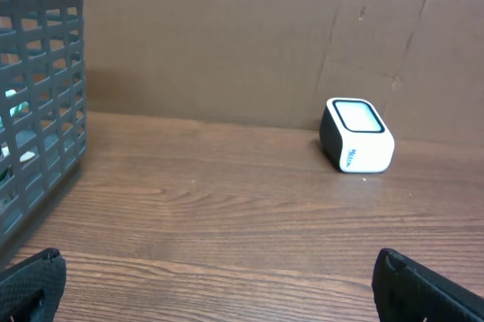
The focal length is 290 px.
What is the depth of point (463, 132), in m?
0.60
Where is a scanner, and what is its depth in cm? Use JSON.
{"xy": [357, 135], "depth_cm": 45.7}
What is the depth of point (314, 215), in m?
0.38
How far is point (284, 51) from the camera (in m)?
0.55
